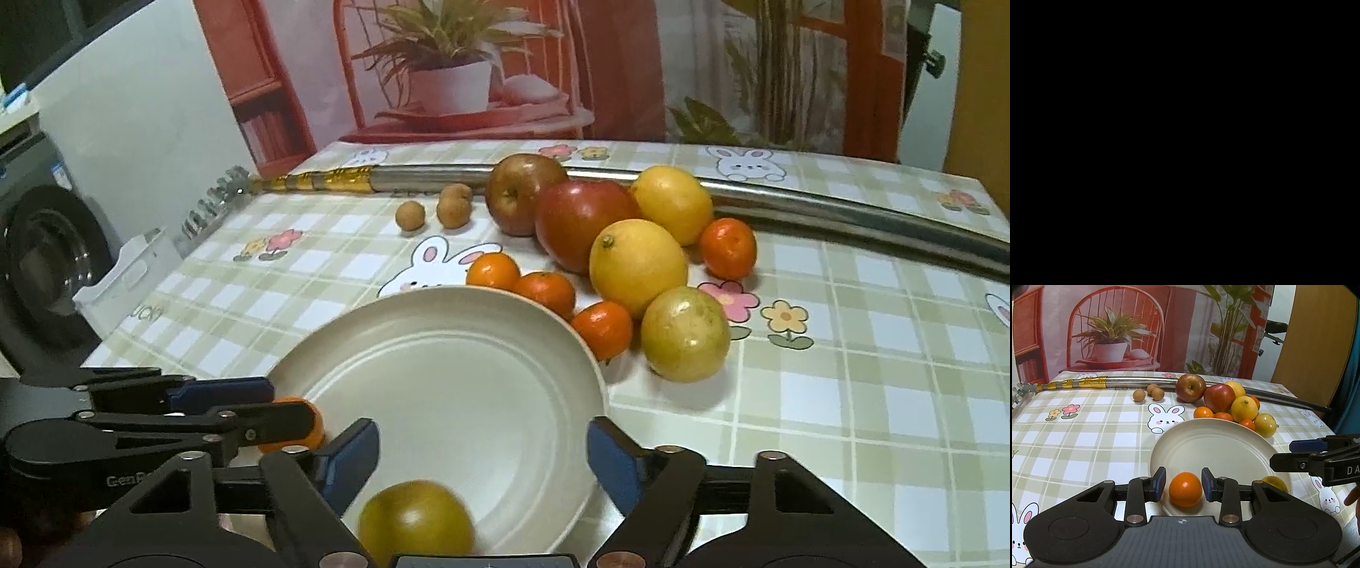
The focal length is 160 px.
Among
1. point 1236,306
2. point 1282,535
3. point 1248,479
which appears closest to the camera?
point 1282,535

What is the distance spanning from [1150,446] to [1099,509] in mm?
166

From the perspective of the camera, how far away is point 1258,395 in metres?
0.39

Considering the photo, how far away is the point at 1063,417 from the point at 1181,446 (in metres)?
0.23

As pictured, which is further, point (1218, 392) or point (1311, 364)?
point (1311, 364)

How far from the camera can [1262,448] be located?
0.23 metres

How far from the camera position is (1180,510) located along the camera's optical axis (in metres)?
0.15

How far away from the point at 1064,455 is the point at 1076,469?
0.118 ft

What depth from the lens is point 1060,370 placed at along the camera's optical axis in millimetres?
505

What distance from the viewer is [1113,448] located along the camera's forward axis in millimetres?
213

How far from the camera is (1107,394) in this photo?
324 mm

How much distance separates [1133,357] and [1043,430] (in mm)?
477

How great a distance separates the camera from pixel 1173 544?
4.6 cm

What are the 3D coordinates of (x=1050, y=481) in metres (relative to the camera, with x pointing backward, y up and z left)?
(-0.148, -0.063, 0.168)

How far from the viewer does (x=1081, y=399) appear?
0.29m

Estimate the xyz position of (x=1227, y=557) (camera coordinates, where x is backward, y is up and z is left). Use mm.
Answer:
(-39, -40, -15)

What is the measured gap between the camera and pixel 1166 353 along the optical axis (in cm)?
60.5

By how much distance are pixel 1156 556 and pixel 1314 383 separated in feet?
2.30

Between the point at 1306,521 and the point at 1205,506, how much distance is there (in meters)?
0.12

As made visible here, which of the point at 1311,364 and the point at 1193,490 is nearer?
the point at 1193,490

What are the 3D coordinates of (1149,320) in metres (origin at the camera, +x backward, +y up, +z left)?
(-0.494, 0.419, 0.121)

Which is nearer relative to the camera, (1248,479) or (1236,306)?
(1248,479)

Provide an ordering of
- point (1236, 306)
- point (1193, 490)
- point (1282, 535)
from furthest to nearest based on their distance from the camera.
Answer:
1. point (1236, 306)
2. point (1193, 490)
3. point (1282, 535)
